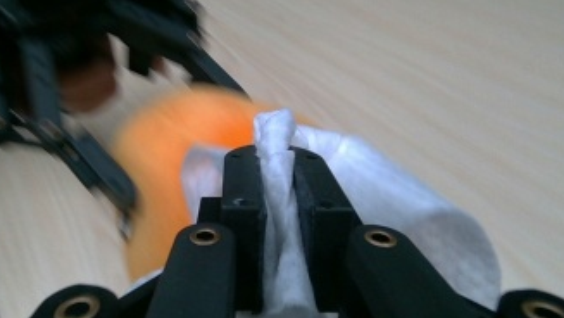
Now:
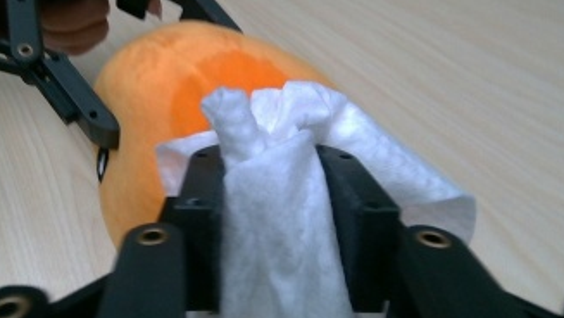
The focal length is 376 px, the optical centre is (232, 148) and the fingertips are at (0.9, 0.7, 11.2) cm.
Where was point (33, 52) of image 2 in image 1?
[55, 128]
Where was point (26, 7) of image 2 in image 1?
[46, 87]
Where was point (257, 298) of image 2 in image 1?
out of view
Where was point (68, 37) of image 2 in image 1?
[83, 102]
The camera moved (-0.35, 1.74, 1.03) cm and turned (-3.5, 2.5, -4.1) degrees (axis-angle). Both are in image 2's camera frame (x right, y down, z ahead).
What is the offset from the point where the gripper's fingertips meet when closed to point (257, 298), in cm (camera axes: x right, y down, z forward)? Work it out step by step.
In image 1: out of view, so can't triangulate
Estimated depth: about 7.7 cm
Right of the camera = (x - centre x) * depth / focal length = (257 - 232) * 7.7 / 376 = 0.5 cm
Down from the camera = (y - centre y) * depth / focal length = (298 - 148) * 7.7 / 376 = 3.1 cm
From the fingertips = (right, down, depth) - fingertips = (0.5, 3.1, 7.7) - (0.9, 0.7, 11.2) = (-0.4, 2.4, -3.5) cm
Between the fingers? maybe
